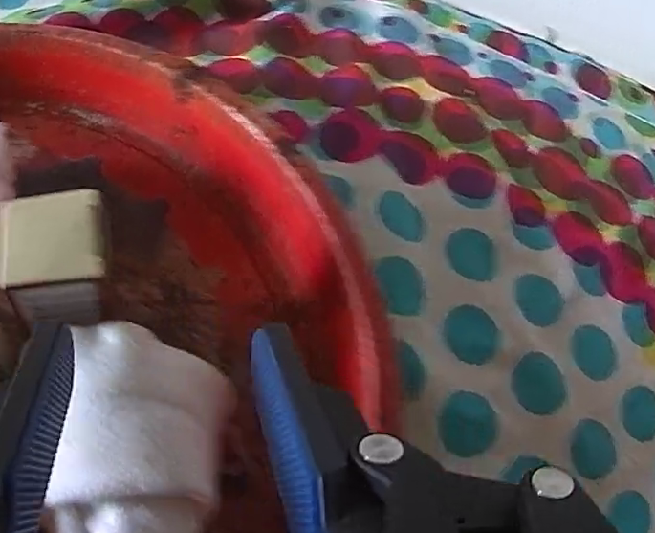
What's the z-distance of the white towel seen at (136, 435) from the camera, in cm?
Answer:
13.2 cm.
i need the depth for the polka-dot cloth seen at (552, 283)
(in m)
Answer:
0.242 m.
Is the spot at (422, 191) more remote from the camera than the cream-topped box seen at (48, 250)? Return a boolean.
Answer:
True
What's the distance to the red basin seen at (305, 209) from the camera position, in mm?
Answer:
196 mm.
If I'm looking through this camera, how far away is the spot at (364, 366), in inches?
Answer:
6.5 in.
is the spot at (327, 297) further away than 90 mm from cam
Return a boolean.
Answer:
True
